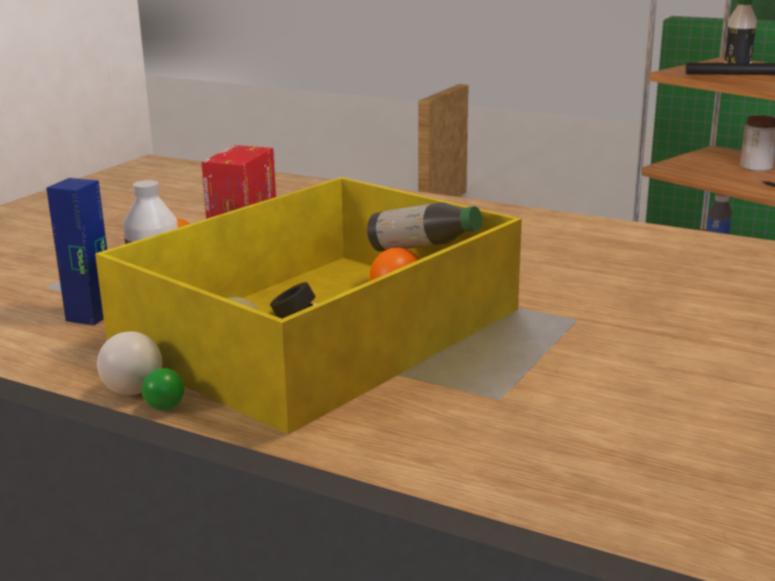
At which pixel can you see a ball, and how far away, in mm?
(162,389), 1013 mm

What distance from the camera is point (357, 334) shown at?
1.031 meters

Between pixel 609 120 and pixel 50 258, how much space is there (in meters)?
4.515

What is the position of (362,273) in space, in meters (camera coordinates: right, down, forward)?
(-0.034, -0.024, 1.382)

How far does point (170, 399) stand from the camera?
3.339 feet

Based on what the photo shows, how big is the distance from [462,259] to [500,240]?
75 millimetres

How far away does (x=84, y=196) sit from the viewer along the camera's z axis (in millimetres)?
1187

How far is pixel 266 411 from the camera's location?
3.277ft

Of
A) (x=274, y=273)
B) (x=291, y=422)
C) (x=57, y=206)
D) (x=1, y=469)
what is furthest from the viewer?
(x=274, y=273)

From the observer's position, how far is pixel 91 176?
187.1 centimetres

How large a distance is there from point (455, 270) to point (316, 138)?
4207 mm

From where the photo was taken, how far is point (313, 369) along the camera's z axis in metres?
0.992

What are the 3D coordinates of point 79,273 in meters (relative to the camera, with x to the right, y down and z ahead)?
(-0.371, -0.021, 1.214)

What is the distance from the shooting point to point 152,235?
1.228m

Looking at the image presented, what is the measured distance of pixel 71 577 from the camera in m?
0.636

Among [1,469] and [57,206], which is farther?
[57,206]

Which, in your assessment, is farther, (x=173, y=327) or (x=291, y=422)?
(x=173, y=327)

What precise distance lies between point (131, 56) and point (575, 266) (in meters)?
1.005
